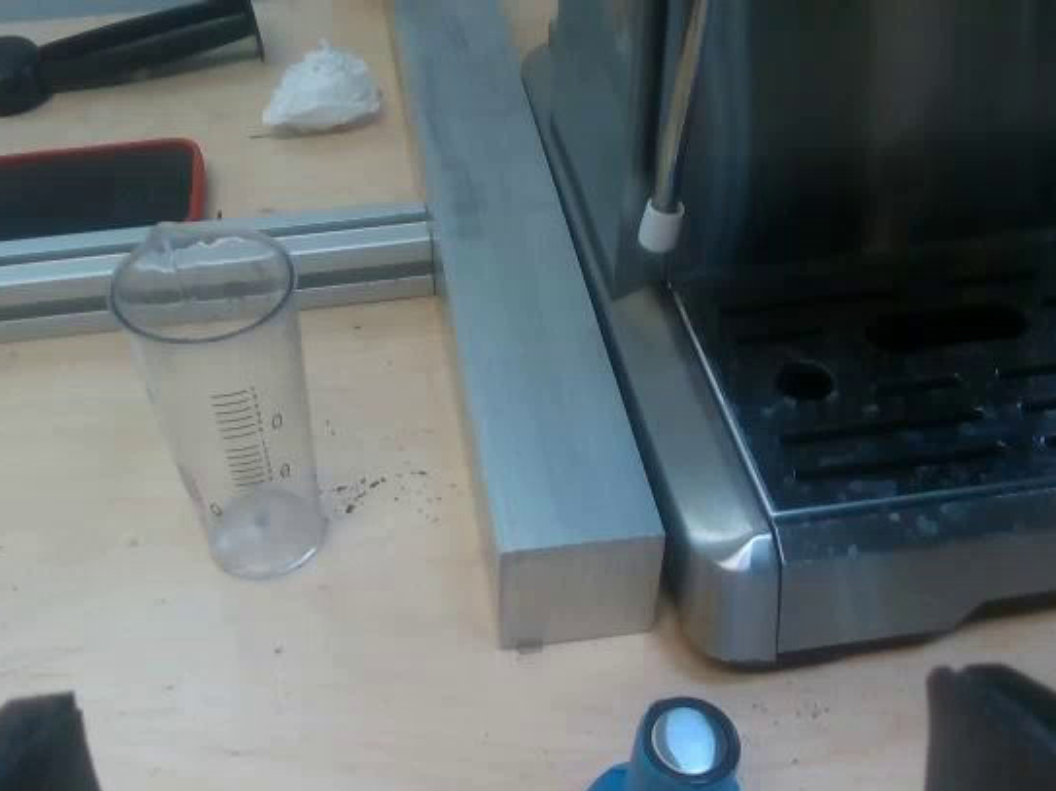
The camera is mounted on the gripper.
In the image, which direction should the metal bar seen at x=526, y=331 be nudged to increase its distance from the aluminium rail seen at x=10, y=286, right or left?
Right.

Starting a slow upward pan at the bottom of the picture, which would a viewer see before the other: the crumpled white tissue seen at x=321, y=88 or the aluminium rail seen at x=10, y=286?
The aluminium rail.

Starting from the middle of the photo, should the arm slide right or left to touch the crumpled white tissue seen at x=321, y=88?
Left.

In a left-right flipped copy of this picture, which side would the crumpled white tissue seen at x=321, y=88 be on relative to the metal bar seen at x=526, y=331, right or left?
Right.

